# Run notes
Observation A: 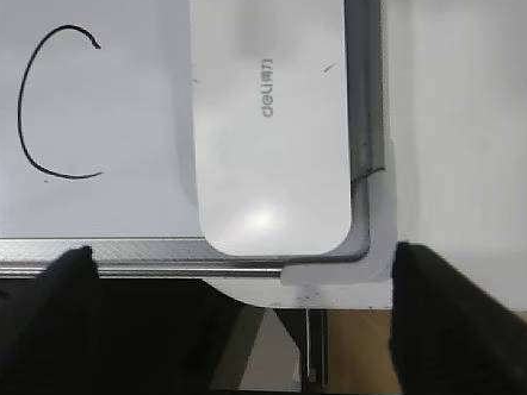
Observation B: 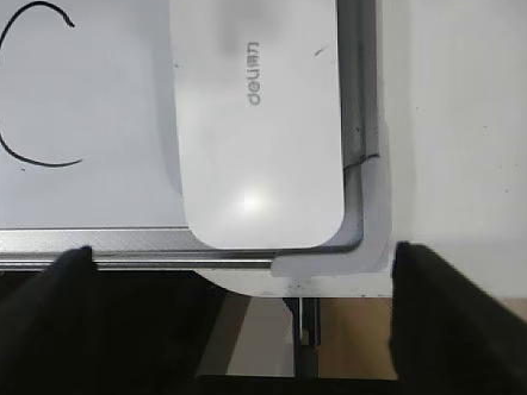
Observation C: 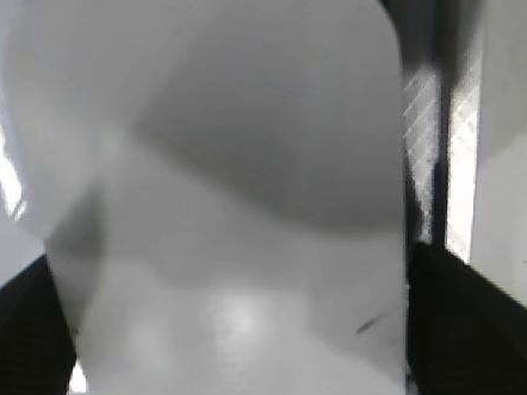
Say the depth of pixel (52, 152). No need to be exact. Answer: ~94 mm
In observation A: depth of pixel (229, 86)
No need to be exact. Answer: ~230 mm
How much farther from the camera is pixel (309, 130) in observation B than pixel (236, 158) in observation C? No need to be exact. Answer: 124 mm
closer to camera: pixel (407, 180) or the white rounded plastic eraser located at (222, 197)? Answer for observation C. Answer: the white rounded plastic eraser located at (222, 197)
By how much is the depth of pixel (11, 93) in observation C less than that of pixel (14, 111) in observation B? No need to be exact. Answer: 168 mm
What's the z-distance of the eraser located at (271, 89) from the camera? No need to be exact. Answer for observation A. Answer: ~228 mm
